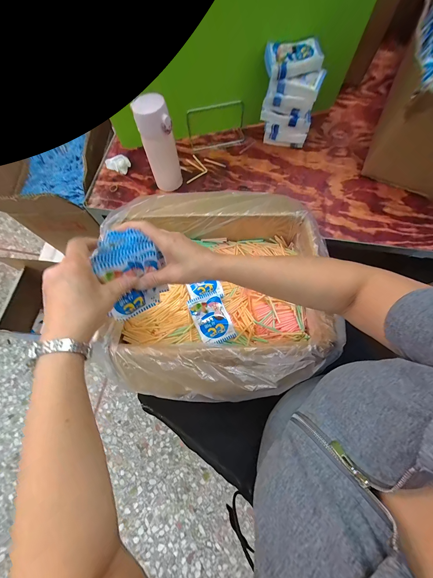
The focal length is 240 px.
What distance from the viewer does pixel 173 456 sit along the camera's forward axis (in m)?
0.948

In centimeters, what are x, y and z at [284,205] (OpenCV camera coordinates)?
(15.5, -19.0, 53.8)

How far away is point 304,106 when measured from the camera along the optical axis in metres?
0.560

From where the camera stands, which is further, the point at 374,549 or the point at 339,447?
the point at 339,447

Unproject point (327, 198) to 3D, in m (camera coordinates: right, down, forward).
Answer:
(0.277, -0.226, 0.589)

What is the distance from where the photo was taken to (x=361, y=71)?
0.772 meters

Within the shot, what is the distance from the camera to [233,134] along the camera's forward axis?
0.691 m

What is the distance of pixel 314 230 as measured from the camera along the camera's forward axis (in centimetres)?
47.8

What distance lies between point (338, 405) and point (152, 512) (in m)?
1.038

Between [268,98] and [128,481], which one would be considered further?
[128,481]

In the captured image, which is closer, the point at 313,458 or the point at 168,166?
the point at 313,458

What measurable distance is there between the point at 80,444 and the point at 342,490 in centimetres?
22.2

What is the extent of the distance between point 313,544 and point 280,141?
2.495 feet

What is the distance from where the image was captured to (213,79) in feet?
2.159

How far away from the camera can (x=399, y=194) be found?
23.43 inches

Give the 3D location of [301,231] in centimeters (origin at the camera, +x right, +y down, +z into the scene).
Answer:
(18.1, -12.2, 50.2)

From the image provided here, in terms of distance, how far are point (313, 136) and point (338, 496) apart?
79.7 centimetres

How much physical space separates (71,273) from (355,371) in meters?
0.318

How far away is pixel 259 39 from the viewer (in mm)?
563

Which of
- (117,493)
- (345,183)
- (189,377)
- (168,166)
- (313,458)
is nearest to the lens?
(313,458)

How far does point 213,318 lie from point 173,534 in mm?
929

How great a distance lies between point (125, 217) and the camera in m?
0.490

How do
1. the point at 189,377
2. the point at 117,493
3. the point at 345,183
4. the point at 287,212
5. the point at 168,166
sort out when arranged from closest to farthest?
the point at 189,377 → the point at 287,212 → the point at 168,166 → the point at 345,183 → the point at 117,493
